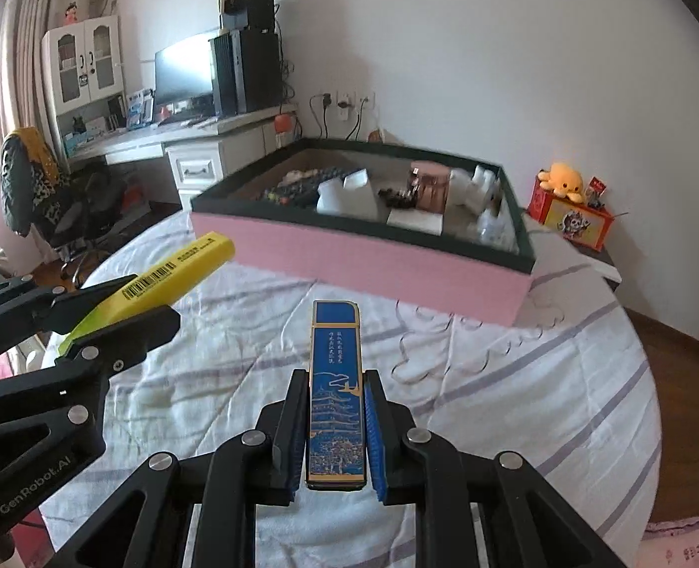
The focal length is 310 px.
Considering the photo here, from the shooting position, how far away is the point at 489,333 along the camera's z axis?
197 mm

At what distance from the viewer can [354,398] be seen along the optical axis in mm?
101

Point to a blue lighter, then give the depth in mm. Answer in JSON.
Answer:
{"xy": [337, 395], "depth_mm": 102}

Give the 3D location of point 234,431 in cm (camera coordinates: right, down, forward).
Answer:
(-6.0, 7.7, 14.0)

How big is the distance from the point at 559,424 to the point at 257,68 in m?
1.343

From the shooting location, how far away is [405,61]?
3.237 ft

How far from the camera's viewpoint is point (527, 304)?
0.220 m

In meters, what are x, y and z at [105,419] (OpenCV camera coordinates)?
(-0.149, 0.081, 0.131)

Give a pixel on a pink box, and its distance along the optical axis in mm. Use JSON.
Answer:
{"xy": [389, 255], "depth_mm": 205}

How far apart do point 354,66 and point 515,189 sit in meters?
0.847

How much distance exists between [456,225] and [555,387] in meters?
0.201

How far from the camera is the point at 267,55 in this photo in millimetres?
986

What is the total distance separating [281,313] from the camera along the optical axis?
0.692 feet

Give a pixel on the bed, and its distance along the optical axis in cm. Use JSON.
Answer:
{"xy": [514, 410], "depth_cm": 14.9}

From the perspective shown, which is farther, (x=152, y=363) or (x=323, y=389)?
(x=152, y=363)

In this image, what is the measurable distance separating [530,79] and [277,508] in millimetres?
1378

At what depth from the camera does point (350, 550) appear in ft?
0.312

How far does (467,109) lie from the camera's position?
40.34 inches

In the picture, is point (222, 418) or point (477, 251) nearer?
point (222, 418)

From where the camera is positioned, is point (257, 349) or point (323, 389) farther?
point (257, 349)
